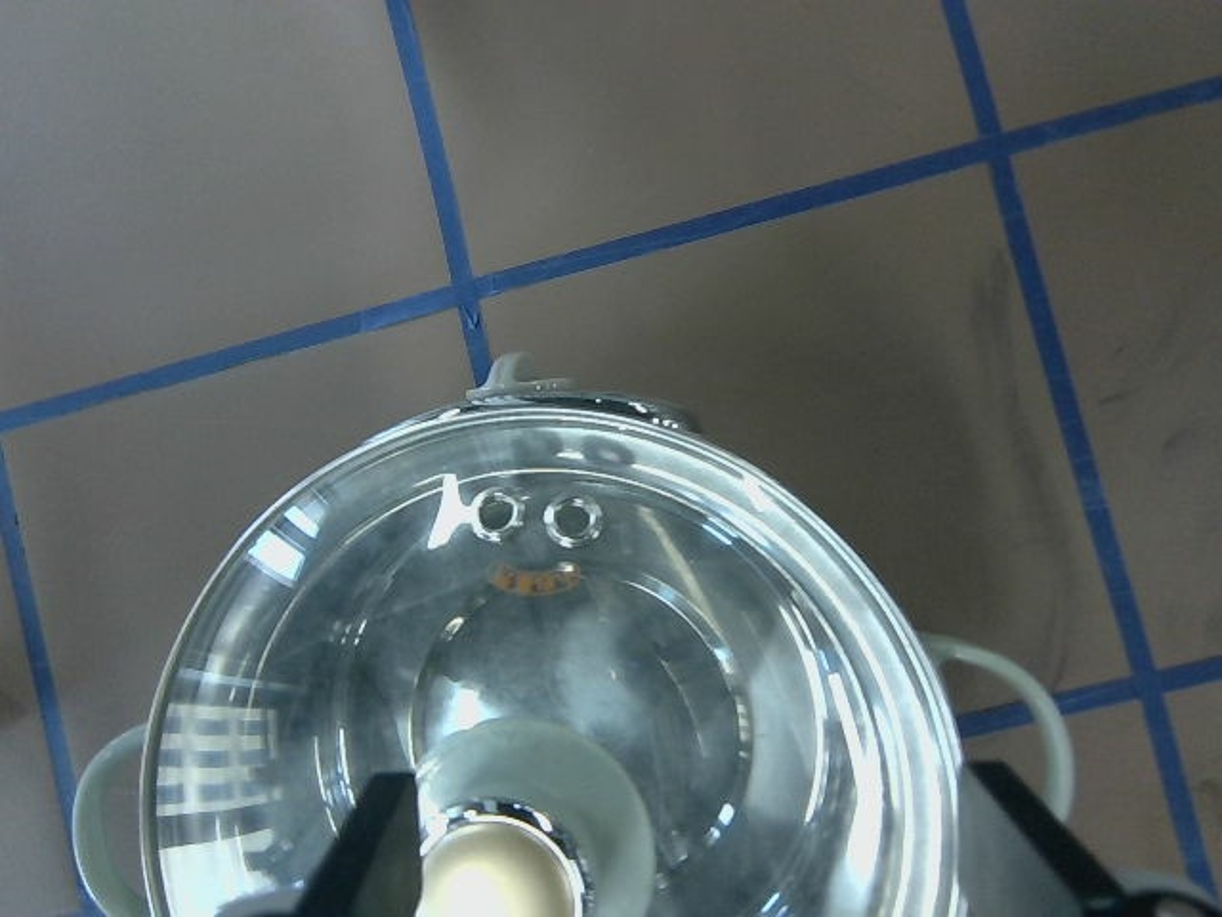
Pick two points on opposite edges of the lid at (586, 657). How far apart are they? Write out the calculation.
Actual size ~ 22.2 cm
Endpoints: (173, 656), (925, 659)
Size in the image = sqrt((925 - 173)**2 + (659 - 656)**2) = 752 px
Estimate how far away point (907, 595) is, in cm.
37.9
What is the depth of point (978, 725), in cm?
37.4
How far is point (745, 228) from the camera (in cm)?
39.3
